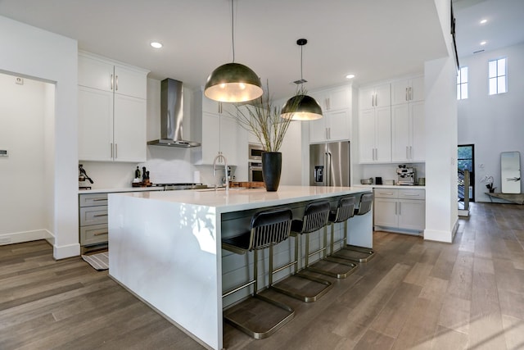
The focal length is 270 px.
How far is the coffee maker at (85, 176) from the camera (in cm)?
389.5
